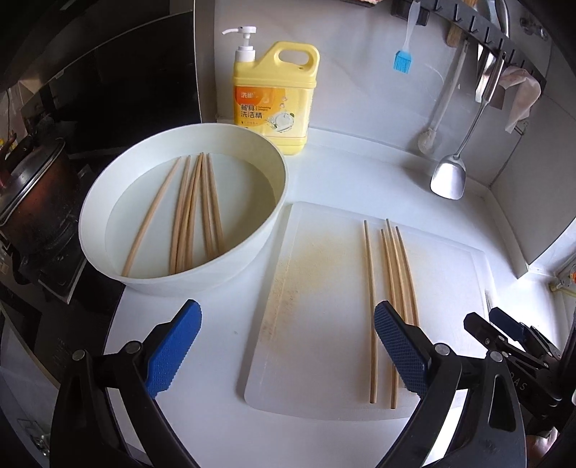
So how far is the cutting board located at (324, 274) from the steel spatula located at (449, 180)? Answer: 0.363 metres
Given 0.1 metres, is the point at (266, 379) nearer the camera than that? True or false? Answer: false
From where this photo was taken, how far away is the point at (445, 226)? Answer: 0.349 metres
